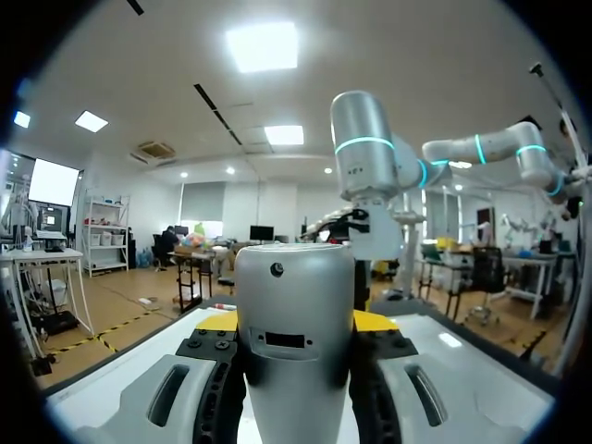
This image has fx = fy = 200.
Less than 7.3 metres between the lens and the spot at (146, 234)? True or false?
true
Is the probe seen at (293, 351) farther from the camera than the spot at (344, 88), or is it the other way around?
the spot at (344, 88)
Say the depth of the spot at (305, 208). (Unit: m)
~4.796 metres
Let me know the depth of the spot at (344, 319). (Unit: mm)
~71 millimetres
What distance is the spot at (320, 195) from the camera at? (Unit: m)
~4.829 metres
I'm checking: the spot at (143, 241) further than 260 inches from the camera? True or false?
false
